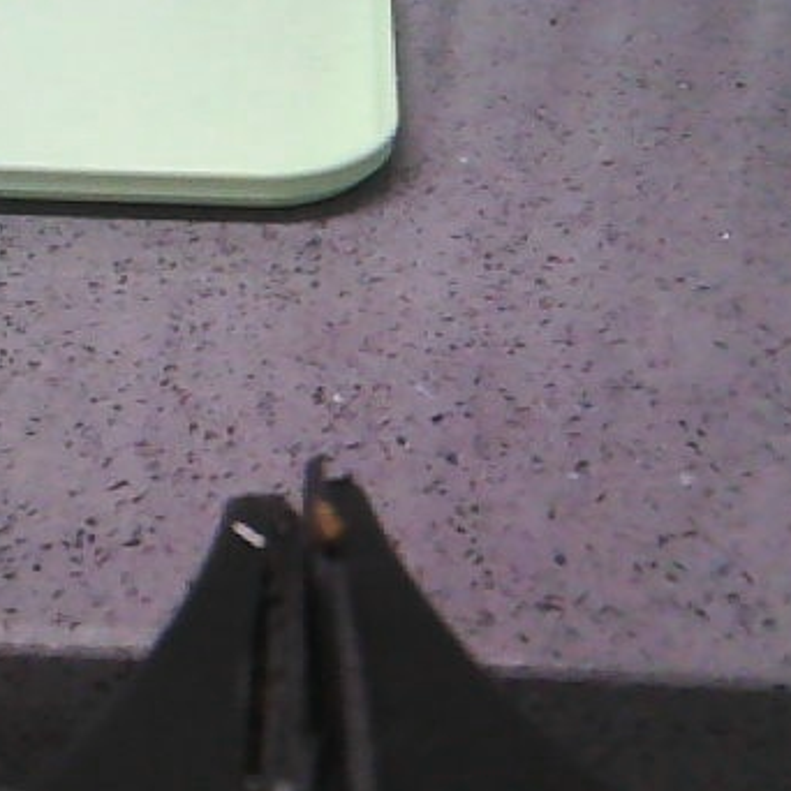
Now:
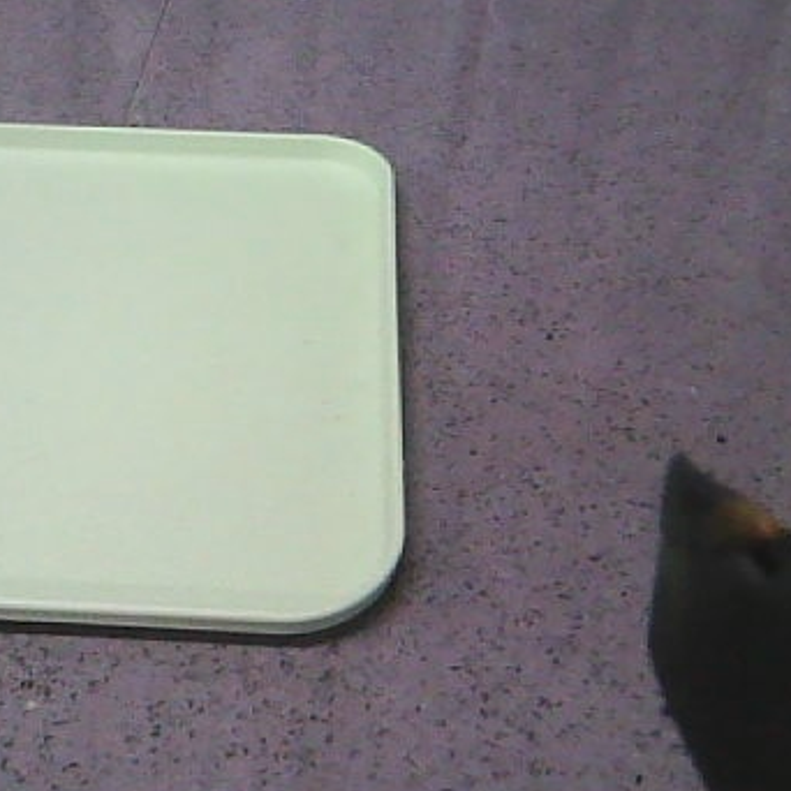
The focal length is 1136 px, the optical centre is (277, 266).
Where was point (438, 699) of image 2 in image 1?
[436, 257]
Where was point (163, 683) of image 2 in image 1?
[131, 247]
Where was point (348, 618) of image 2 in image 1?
[332, 191]
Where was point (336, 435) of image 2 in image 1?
[324, 81]
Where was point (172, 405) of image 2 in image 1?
[147, 62]
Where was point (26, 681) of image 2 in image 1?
out of view
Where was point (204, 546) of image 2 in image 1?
[179, 153]
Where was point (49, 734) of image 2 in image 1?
[3, 281]
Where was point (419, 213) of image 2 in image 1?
out of view
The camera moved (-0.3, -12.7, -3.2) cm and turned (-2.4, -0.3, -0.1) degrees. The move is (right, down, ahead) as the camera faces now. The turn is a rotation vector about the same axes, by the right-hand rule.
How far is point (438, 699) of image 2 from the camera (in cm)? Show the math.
Same point in image 1: (436, 257)
Lens distortion: small
Corrected for the turn = (436, 257) rotated by (2.4, 0.3, 0.1) degrees = (442, 210)
Disparity in y = 210 - 699 = -489 px
Pixels from centre = 210 - 266 = -56 px
Depth = (focal length · move down - pixels from centre · move ahead) / disparity = (1136 · (-12.7) - (-56) · (-3.2)) / (-489) = (-14427.2 - 179.2) / (-489) = -14606.4 / (-489) = 29.9 cm
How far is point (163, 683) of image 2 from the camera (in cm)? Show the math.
Same point in image 1: (131, 247)
Lens distortion: small
Corrected for the turn = (131, 247) rotated by (2.4, 0.3, 0.1) degrees = (137, 199)
Disparity in y = 199 - 683 = -484 px
Pixels from centre = 199 - 266 = -67 px
Depth = (focal length · move down - pixels from centre · move ahead) / disparity = (1136 · (-12.7) - (-67) · (-3.2)) / (-484) = (-14427.2 - 214.4) / (-484) = -14641.6 / (-484) = 30.3 cm
